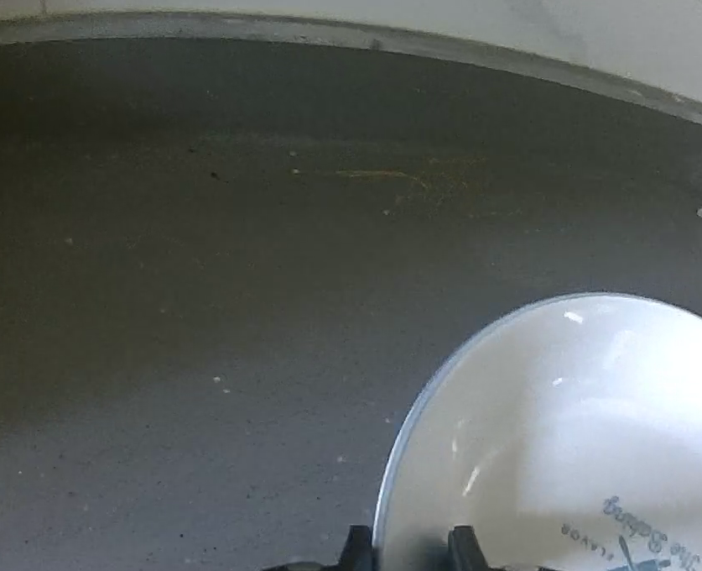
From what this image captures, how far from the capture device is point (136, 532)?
0.159m

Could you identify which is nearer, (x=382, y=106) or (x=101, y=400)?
(x=101, y=400)

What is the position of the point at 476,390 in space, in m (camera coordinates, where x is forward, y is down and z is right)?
(0.172, 0.029, 0.036)

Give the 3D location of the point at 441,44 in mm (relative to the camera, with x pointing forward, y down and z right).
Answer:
(229, -95, 33)

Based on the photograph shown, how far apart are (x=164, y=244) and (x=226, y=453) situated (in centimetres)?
8.0

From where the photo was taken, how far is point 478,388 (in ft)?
0.567

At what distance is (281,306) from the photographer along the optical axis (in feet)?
0.683

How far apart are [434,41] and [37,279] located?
0.555 ft

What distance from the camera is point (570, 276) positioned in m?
0.239

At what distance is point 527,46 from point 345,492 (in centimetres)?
18.5

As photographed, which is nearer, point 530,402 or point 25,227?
point 530,402

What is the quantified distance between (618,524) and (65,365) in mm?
184

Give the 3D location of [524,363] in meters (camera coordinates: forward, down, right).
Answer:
(0.180, 0.023, 0.052)

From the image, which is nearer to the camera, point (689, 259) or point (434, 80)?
point (434, 80)

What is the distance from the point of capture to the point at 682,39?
22.6 cm

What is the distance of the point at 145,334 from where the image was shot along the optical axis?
0.194m

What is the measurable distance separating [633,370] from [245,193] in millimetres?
153

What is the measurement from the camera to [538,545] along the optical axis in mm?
167

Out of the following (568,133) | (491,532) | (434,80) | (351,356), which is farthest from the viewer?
(568,133)

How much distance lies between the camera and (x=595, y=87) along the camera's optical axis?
237 mm

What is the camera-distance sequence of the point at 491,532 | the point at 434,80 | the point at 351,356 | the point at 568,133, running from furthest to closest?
the point at 568,133, the point at 434,80, the point at 351,356, the point at 491,532

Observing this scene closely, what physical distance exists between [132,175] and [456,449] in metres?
0.158

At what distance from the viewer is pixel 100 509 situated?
0.161 metres
